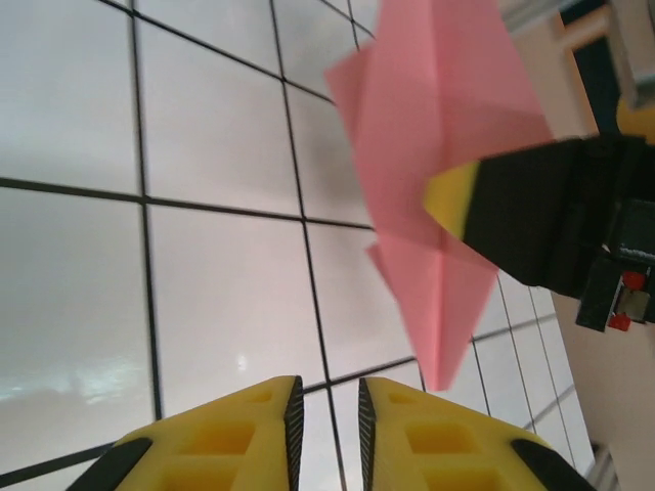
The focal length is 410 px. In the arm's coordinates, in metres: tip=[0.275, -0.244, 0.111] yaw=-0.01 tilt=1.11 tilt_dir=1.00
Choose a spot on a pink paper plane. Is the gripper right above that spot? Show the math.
Pink paper plane: pixel (435, 97)
Spot straight below the gripper: (139, 403)
Error right in the picture ≈ 0.072 m
Error up in the picture ≈ 0.137 m
Picture right, in the arm's axes = (cos(yaw), sin(yaw)) = (cos(-0.01), sin(-0.01)) = (1.000, -0.010)
Picture up, in the arm's axes = (-sin(yaw), cos(yaw)) = (0.010, 1.000)
Move = error right · picture right + error up · picture up = 0.072 · (1.000, -0.010) + 0.137 · (0.010, 1.000) = (0.073, 0.136) m
Goal = tip + move = (0.275, -0.244) + (0.073, 0.136) = (0.348, -0.108) m
Distance to move = √(0.073² + 0.136²) = 0.154 m
Lined up (within 0.02 m)? 0.154 ≥ 0.02, so no
